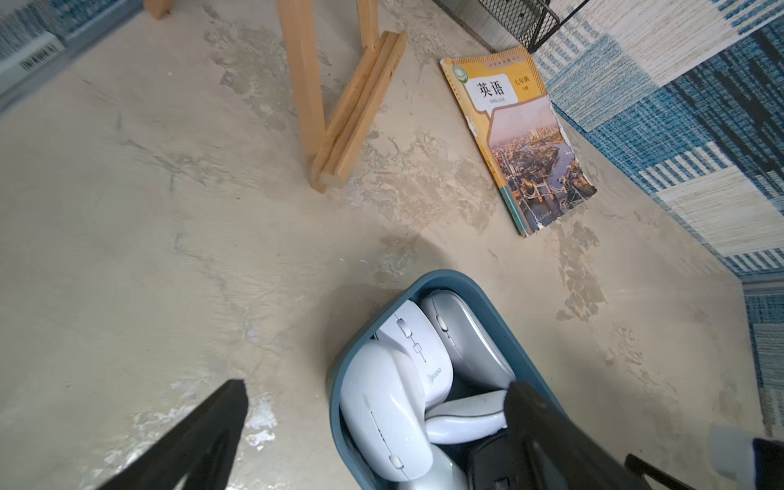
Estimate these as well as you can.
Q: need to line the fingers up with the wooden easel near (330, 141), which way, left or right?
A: left
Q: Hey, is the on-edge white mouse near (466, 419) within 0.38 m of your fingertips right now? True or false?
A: true
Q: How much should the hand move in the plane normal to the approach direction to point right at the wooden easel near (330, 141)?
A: 42 mm to the left, 49 mm up
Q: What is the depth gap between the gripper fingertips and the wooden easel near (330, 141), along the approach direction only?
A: 188 mm
